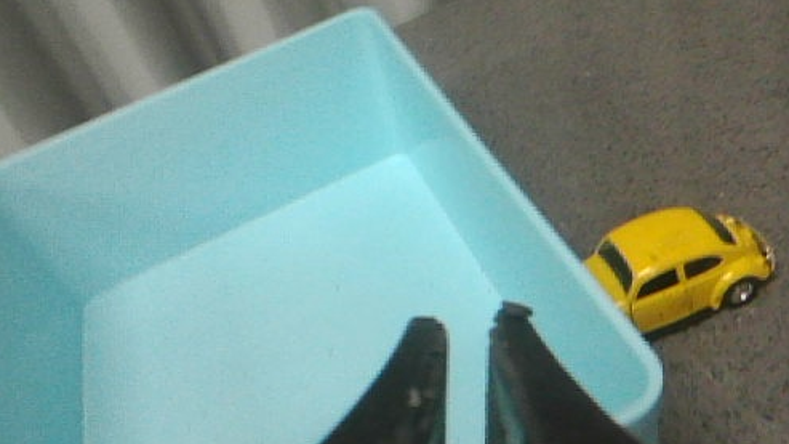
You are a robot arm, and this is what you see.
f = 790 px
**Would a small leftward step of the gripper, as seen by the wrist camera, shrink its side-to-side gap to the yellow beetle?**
no

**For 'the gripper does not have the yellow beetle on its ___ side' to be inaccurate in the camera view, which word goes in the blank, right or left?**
right

